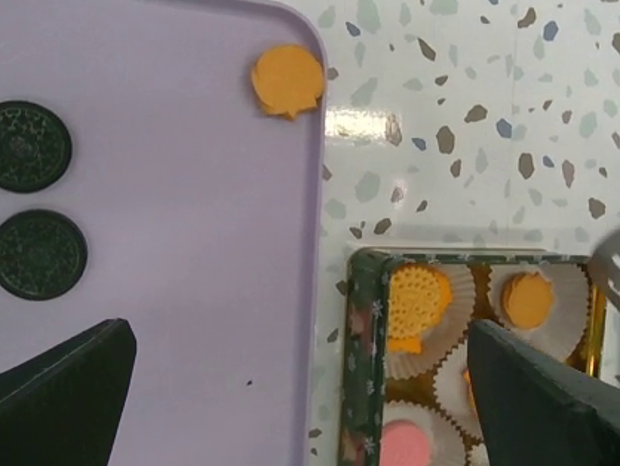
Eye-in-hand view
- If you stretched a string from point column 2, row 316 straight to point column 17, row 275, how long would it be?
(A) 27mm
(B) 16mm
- A
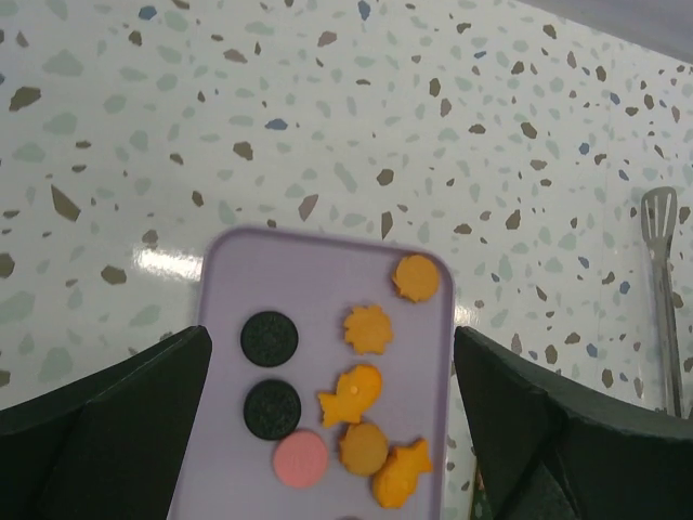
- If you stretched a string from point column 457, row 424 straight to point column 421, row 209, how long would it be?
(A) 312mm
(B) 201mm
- B
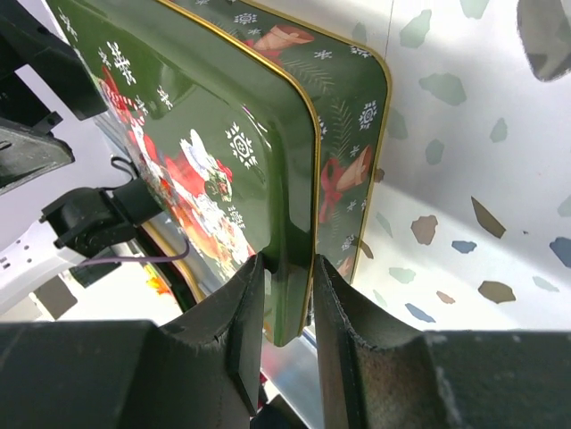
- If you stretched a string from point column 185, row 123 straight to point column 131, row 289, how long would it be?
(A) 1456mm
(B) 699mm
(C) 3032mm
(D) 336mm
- C
